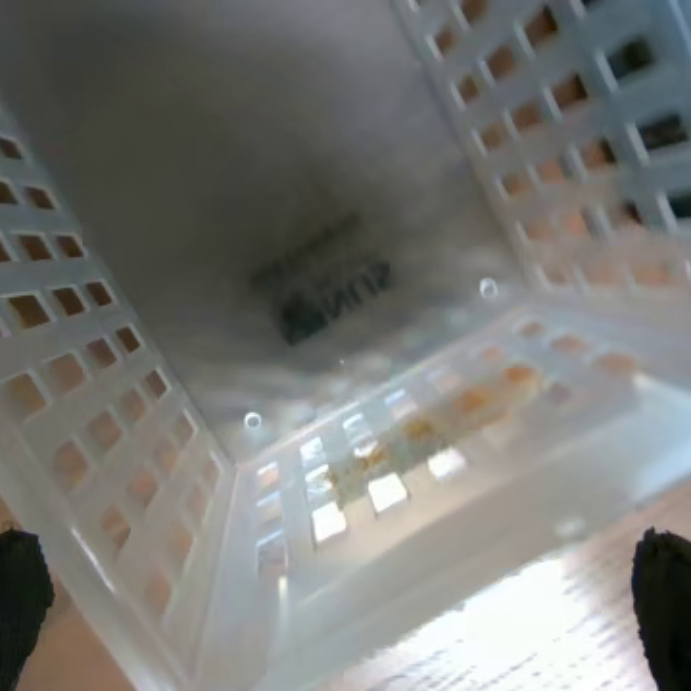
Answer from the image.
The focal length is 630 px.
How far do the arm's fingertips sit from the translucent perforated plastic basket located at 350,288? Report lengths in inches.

around 3.9 inches

